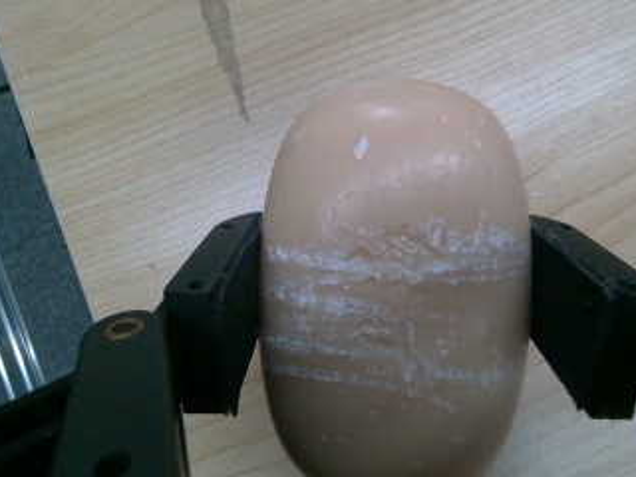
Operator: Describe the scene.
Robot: A smooth, rounded tan object, which looks like a bar of soap, sits between two black gripper fingers. Its surface has rough whitish scrapes running across the middle. Below it is a pale wood-grain surface with a dark mark, and a dark floor shows at the left edge.
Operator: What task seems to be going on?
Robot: A gripper seems to be grasping a tan, soap-like bar over a wooden surface.
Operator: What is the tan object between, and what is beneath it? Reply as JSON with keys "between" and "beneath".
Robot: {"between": "two black gripper fingers", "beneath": "pale wood-grain surface"}
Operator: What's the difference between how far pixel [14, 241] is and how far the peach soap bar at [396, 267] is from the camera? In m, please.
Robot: 0.828 metres
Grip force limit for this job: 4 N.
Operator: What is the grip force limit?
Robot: The grip force limit is 4 N.
